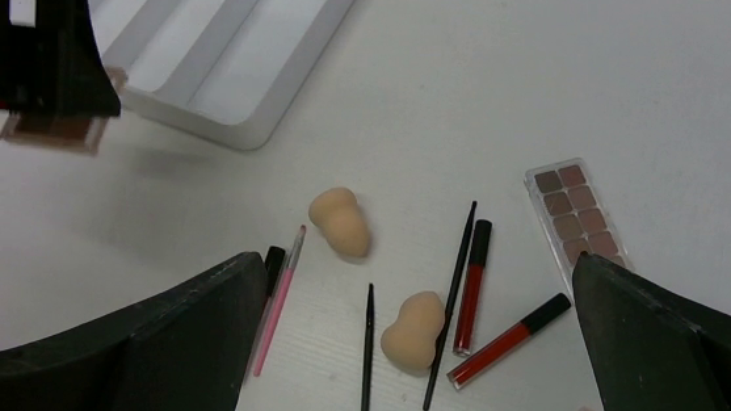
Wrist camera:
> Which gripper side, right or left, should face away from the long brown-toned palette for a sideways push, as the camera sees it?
left
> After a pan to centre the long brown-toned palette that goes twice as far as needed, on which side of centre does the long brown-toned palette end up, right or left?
left
